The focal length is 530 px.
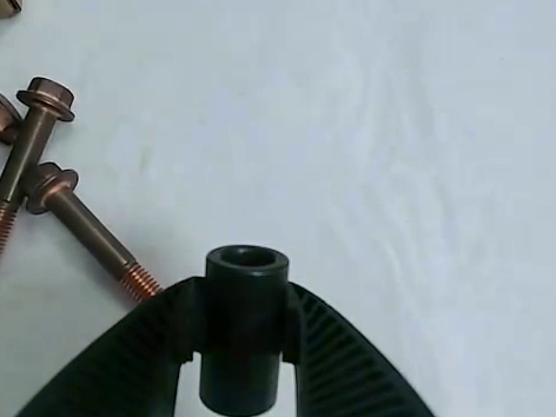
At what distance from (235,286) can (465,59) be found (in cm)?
14.2

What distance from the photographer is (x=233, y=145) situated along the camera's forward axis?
0.653 ft

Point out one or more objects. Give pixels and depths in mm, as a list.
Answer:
- smooth black sleeve (246, 350): 127 mm

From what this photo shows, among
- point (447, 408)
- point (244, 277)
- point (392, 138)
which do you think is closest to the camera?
point (244, 277)

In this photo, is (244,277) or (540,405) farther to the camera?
(540,405)

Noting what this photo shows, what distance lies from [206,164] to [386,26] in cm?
9.1

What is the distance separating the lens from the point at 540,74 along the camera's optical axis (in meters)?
0.21

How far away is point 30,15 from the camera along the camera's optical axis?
212 millimetres

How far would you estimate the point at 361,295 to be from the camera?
0.18 meters

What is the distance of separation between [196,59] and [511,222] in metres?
0.13

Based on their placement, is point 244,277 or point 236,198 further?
point 236,198

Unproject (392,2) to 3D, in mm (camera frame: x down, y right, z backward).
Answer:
(-82, 46, -217)

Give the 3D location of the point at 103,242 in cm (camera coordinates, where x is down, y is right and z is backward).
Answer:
(1.1, -5.9, -17.8)

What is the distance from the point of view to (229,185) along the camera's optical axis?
7.67 inches

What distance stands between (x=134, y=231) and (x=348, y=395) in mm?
118

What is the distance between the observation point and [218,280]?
0.414ft

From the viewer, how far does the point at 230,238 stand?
0.621 feet

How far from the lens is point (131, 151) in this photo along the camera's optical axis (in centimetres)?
19.8
